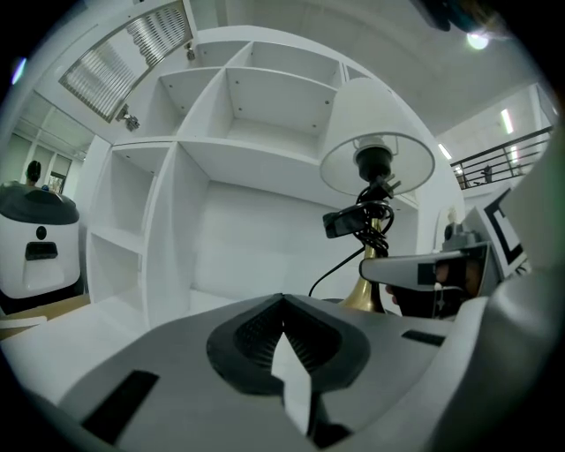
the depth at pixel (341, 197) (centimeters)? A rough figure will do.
Measured from the camera, pixel (341, 197) is 42 cm away.
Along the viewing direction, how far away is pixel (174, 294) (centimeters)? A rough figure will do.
The z-distance from the camera to pixel (174, 294) is 32 cm.
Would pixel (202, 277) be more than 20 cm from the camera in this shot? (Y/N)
Y.
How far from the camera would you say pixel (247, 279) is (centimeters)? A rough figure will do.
In this image, the depth of pixel (247, 279) is roughly 48 cm.
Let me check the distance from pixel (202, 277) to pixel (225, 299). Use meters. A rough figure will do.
Taking depth into account, pixel (202, 277) and pixel (225, 299) are 0.12 m apart.
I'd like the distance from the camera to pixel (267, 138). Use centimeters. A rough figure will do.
Pixel (267, 138) appears at a camera distance of 52 cm.
